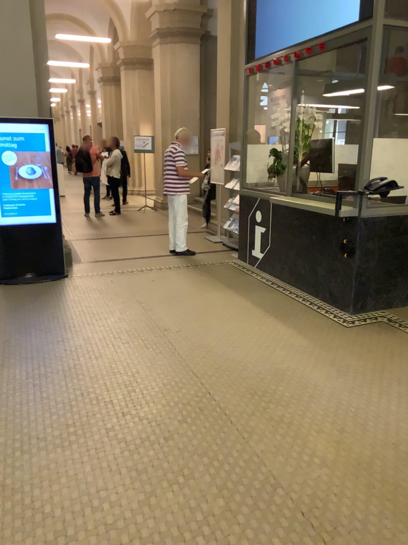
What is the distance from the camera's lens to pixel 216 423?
8.32 ft

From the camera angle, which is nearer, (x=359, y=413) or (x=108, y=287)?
(x=359, y=413)

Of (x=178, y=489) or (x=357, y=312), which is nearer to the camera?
(x=178, y=489)

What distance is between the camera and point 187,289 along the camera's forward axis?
16.1ft

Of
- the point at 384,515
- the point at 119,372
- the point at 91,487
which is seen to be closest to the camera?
the point at 384,515

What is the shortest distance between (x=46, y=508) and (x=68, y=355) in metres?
1.51

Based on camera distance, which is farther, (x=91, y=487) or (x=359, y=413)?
(x=359, y=413)

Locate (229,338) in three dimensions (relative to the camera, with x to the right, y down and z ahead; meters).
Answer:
(0.20, 0.55, 3.69)

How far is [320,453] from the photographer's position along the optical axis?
2.29m

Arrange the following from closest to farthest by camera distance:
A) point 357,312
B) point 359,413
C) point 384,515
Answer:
point 384,515
point 359,413
point 357,312

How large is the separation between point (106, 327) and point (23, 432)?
1493mm

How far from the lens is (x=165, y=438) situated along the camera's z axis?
240cm

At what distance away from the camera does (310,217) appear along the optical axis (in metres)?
4.66

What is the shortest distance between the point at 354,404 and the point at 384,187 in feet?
6.52

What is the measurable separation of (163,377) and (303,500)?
4.34ft

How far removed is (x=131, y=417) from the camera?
2.59 metres

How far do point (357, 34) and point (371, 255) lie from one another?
1.92m

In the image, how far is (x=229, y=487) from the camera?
6.75 ft

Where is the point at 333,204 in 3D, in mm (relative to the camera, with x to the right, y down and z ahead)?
(1160, -598, 4055)

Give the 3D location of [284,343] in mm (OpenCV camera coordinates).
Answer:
(641, 576, 3613)

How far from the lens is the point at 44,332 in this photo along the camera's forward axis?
3.79m

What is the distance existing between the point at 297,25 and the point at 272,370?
11.4 feet

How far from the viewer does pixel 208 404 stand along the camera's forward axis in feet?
8.94
